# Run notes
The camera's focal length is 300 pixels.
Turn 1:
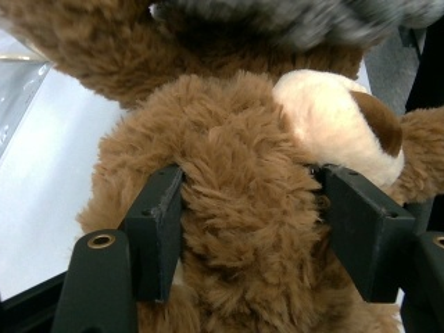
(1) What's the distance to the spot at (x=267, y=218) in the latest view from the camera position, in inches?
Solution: 3.6
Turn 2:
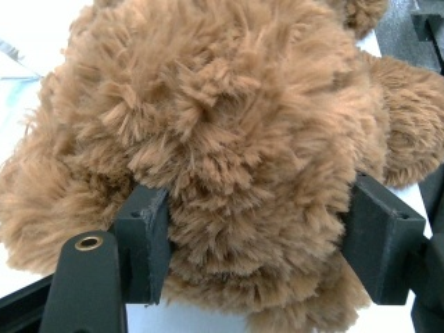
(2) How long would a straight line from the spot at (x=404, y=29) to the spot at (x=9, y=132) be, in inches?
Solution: 57.3
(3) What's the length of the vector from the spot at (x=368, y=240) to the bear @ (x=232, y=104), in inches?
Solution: 1.9
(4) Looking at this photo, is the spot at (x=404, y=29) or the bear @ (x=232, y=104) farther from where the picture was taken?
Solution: spot at (x=404, y=29)
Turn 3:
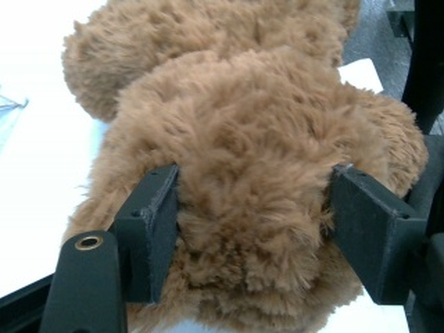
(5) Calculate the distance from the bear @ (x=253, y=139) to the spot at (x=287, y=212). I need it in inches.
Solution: 1.0
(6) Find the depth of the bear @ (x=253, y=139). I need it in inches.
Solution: 3.7
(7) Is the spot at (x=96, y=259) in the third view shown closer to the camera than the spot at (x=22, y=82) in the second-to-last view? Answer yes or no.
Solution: Yes
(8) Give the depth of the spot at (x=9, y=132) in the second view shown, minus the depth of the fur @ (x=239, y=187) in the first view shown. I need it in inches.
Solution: 5.7
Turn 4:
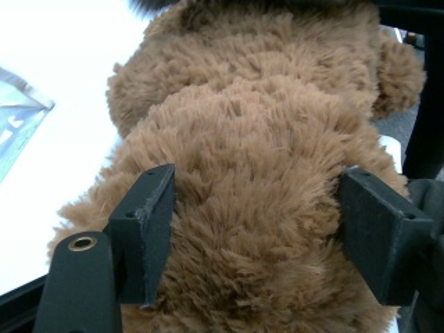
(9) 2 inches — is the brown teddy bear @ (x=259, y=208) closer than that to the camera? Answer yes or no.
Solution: No
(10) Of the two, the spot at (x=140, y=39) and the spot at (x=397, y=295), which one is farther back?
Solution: spot at (x=140, y=39)
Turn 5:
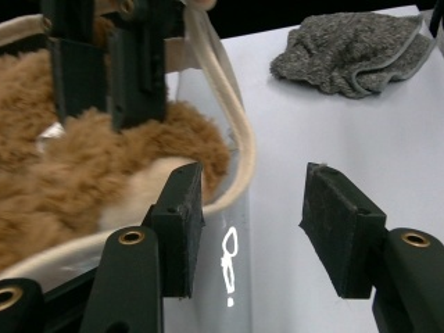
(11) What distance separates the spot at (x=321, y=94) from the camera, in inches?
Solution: 14.1
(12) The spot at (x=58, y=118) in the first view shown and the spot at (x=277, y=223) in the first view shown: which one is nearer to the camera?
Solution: spot at (x=277, y=223) in the first view shown
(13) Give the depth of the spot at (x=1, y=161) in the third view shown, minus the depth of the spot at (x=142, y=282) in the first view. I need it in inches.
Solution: 6.8
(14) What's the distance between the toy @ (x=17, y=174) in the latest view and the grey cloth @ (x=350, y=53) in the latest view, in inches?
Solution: 13.9
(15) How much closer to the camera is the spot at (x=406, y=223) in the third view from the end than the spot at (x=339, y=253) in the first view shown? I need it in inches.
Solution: 0.9
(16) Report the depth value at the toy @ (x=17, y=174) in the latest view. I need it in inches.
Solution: 4.2
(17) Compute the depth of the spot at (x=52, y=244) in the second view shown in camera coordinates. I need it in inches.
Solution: 3.5
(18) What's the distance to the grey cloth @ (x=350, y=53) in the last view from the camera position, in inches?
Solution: 13.7
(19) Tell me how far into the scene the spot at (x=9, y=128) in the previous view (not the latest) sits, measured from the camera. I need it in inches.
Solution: 10.8
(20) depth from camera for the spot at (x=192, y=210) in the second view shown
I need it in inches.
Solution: 3.3
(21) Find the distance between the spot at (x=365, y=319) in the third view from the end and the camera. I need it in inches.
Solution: 6.6
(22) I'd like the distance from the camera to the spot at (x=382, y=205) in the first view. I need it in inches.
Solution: 2.9
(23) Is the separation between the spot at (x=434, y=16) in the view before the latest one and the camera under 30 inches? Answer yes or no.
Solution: Yes
